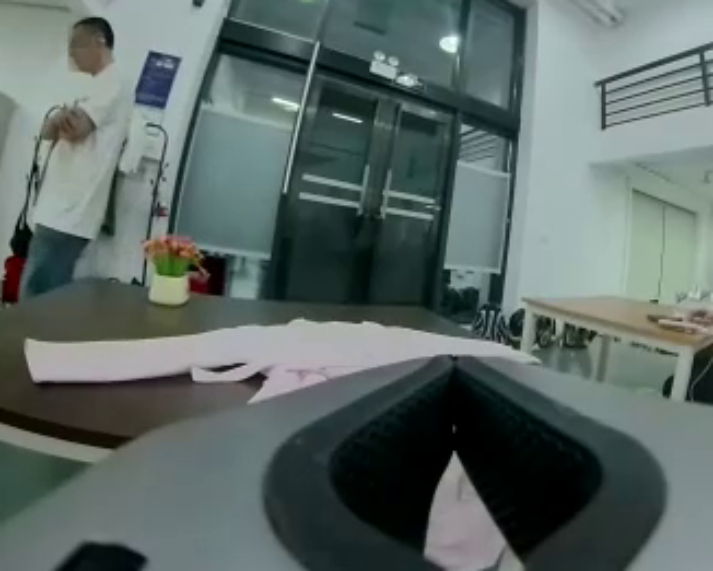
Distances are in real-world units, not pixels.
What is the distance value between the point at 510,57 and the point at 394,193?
2.568 meters

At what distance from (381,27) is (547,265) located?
3.387 m

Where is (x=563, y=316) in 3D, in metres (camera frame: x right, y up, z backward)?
(1.037, -0.208, -1.523)

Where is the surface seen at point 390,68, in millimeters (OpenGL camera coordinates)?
(249, 2125, -2823)

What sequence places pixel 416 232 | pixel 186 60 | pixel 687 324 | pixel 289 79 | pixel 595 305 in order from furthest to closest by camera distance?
pixel 416 232, pixel 289 79, pixel 186 60, pixel 595 305, pixel 687 324

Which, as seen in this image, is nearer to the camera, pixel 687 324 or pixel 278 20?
pixel 687 324

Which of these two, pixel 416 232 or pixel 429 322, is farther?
pixel 416 232

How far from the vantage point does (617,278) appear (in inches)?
155.11

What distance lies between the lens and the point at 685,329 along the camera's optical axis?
101.2 centimetres

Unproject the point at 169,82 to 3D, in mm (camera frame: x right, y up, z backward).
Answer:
(-1593, 1487, -2273)

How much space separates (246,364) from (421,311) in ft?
2.589

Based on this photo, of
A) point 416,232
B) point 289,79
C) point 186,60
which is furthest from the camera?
point 416,232

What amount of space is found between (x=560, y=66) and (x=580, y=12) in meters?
1.215

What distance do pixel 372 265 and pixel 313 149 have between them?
4.091 feet

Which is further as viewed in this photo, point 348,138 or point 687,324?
point 348,138

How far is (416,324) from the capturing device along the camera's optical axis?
110.6cm

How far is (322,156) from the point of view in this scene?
9.760 ft

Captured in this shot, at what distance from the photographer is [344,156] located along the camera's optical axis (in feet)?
9.888

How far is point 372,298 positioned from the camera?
3380mm

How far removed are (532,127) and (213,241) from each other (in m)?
3.579

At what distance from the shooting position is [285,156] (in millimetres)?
2935

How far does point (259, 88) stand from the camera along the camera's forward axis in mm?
2742

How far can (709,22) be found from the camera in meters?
1.543
